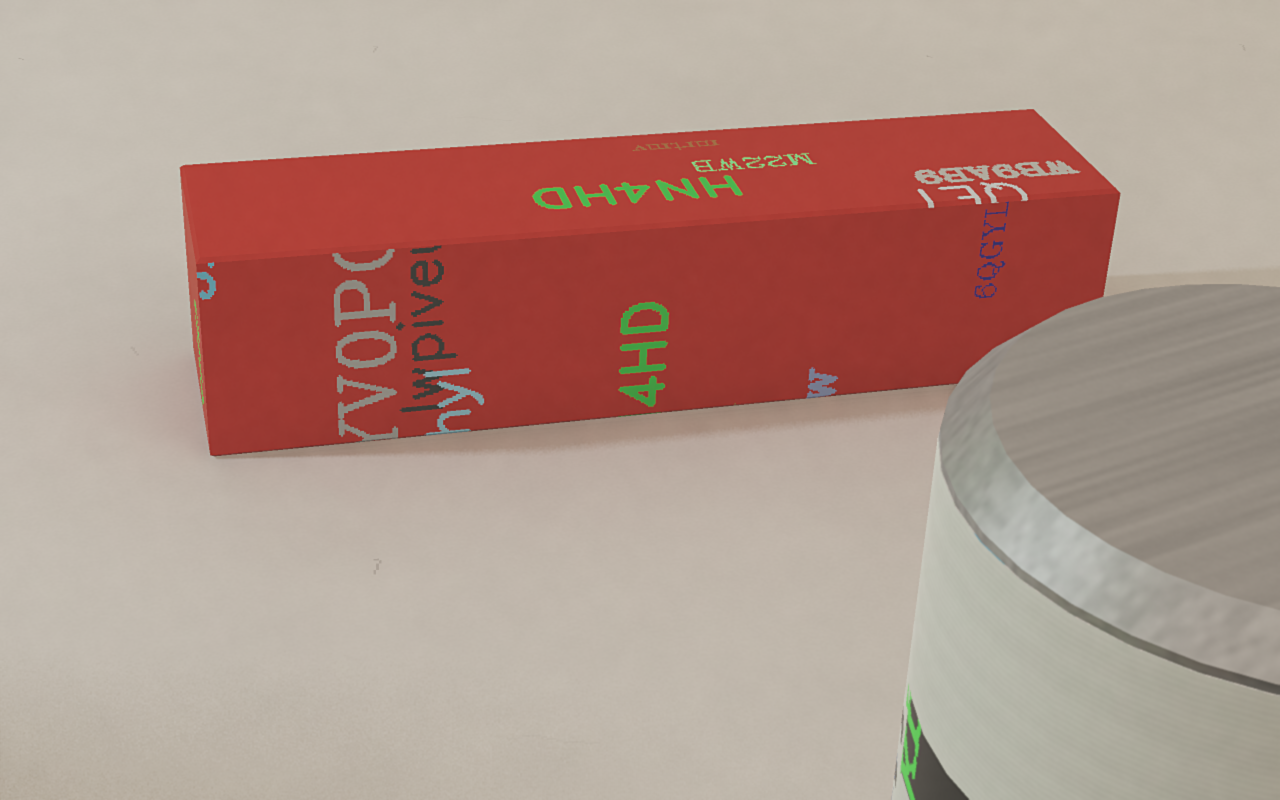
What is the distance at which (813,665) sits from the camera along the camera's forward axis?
14.08 inches

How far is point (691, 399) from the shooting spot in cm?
42.6

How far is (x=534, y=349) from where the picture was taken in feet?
1.350

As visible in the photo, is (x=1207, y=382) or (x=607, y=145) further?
(x=607, y=145)

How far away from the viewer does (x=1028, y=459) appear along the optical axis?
0.184 metres

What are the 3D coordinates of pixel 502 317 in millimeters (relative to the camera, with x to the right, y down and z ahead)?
(-26, -16, 406)

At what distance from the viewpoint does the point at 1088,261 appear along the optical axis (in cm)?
43.4

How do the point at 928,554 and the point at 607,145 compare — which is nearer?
the point at 928,554

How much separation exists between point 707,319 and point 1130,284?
11.9 cm

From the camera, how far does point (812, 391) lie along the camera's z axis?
433 mm

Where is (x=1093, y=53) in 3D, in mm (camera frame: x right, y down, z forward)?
(129, -99, 610)

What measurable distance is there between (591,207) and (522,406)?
41 millimetres

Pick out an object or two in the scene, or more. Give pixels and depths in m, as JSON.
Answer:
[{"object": "box", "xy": [626, 273], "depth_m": 0.408}]

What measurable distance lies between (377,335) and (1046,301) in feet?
0.449

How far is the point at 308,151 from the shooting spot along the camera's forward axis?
1.739ft

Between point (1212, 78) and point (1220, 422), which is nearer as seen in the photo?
point (1220, 422)

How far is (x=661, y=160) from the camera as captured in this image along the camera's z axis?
430 millimetres

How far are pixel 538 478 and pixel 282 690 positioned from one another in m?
0.077
